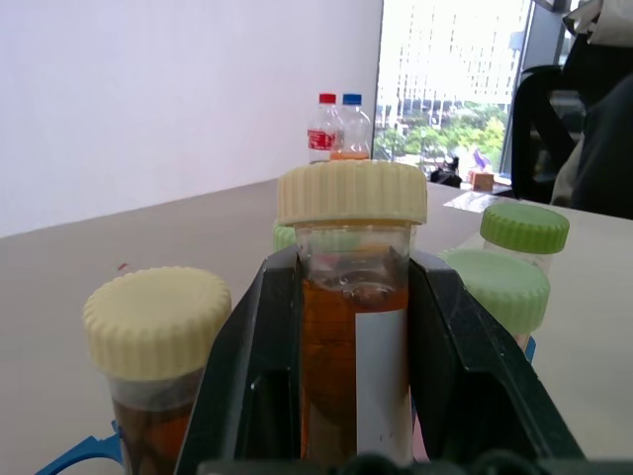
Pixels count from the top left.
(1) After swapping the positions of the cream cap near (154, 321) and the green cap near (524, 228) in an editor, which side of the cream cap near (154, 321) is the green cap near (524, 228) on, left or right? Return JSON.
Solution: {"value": "left"}
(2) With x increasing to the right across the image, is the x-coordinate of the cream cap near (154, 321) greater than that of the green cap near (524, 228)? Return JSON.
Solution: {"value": "no"}
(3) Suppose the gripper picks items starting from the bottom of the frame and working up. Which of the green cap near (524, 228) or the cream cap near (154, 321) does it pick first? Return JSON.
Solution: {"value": "the cream cap"}
